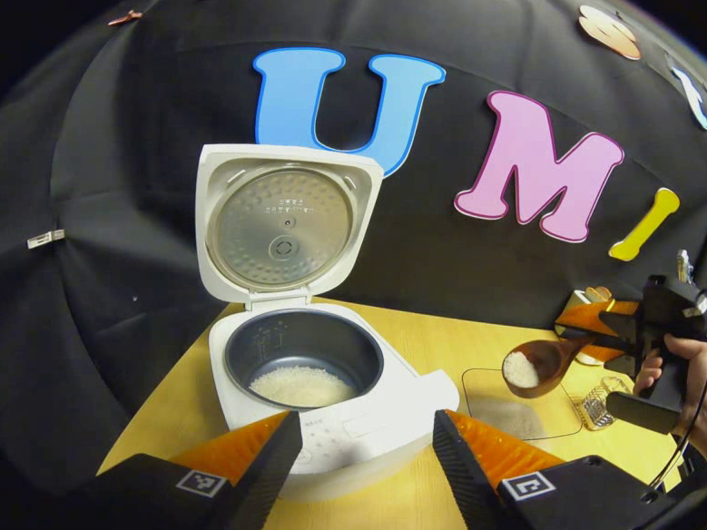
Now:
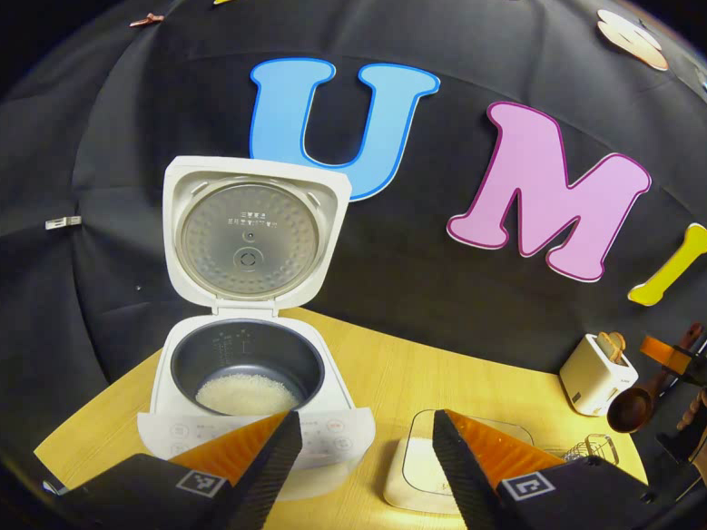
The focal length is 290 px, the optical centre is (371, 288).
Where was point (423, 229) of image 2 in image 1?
[433, 205]
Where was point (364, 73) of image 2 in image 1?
[374, 62]
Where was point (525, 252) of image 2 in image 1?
[522, 220]
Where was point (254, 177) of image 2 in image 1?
[292, 163]
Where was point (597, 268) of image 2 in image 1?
[583, 230]
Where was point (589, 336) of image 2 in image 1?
[577, 291]
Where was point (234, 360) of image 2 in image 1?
[273, 355]
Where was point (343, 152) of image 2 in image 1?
[353, 138]
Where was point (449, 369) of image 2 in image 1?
[461, 335]
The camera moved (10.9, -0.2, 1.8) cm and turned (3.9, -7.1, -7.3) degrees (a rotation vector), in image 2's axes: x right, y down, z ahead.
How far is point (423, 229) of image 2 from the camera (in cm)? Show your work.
In image 1: (433, 205)
Lens distortion: too large to triangulate
Estimated depth: about 50.6 cm
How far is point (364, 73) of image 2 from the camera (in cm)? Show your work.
In image 1: (374, 62)
Lens distortion: too large to triangulate
Estimated depth: about 34.9 cm
